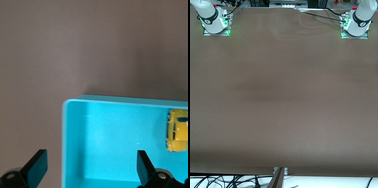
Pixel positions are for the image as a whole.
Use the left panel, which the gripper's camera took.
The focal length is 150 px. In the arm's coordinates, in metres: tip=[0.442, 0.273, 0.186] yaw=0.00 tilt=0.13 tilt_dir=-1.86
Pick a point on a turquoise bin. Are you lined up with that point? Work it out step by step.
Turquoise bin: at (70, 129)
Going straight down, the gripper lands at: (100, 105)
Error right in the image: about -0.052 m
Error up in the image: about -0.022 m
Image right, in the arm's axes = (cos(yaw), sin(yaw)) = (cos(0.00), sin(0.00)) = (1.000, 0.000)
Image up, in the arm's axes = (-sin(yaw), cos(yaw)) = (0.000, 1.000)
Move = error right * image right + error up * image up = -0.052 * (1.000, 0.000) + (-0.022) * (0.000, 1.000) = (-0.052, -0.022) m
New position = tip + move = (0.442, 0.273) + (-0.052, -0.022) = (0.390, 0.251) m
Distance to move = sqrt((-0.052)^2 + (-0.022)^2) = 0.056 m
Lined up (within 0.02 m)? 0.056 >= 0.02, so no
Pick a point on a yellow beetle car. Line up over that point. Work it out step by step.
Yellow beetle car: at (179, 130)
Going straight down, the gripper lands at: (100, 105)
Error right in the image: about 0.163 m
Error up in the image: about -0.043 m
Image right, in the arm's axes = (cos(yaw), sin(yaw)) = (cos(0.00), sin(0.00)) = (1.000, 0.000)
Image up, in the arm's axes = (-sin(yaw), cos(yaw)) = (0.000, 1.000)
Move = error right * image right + error up * image up = 0.163 * (1.000, 0.000) + (-0.043) * (0.000, 1.000) = (0.163, -0.043) m
New position = tip + move = (0.442, 0.273) + (0.163, -0.043) = (0.605, 0.230) m
Distance to move = sqrt(0.163^2 + (-0.043)^2) = 0.169 m
Lined up already (within 0.02 m)? 0.169 >= 0.02, so no
